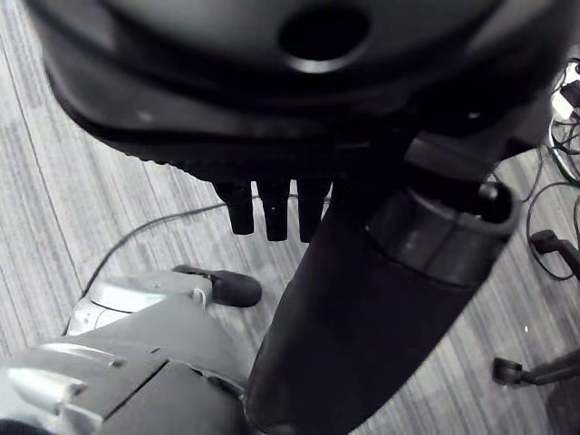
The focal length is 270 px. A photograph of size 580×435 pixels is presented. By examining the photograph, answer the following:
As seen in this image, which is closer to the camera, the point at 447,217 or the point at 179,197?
the point at 447,217

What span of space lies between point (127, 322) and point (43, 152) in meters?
0.57

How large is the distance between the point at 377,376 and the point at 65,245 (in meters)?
0.66

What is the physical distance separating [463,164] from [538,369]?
860mm

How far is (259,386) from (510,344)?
85.2cm

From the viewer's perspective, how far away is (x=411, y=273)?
7.1cm

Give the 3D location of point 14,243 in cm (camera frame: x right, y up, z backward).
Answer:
(-56.0, -2.7, -51.9)

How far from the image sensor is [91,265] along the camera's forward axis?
1.768 ft

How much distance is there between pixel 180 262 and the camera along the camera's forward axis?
0.57 meters

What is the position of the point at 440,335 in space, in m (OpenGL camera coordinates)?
(0.039, -0.031, -0.079)

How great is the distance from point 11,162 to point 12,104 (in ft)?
0.41

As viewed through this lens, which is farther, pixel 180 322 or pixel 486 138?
pixel 180 322

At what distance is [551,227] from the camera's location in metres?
0.79

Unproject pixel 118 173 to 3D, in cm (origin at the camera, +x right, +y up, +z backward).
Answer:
(-38.6, 11.5, -56.7)

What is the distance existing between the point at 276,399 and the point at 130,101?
10.7cm

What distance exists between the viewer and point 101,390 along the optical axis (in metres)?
0.12

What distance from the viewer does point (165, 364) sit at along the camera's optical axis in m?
0.15

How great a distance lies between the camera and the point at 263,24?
0.156ft

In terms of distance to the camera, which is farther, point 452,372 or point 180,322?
point 452,372

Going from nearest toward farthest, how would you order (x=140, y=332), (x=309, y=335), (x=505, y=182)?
(x=309, y=335), (x=140, y=332), (x=505, y=182)

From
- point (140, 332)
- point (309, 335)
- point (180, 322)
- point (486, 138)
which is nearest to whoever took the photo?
point (486, 138)

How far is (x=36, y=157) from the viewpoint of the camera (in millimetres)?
541

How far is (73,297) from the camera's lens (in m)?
0.53
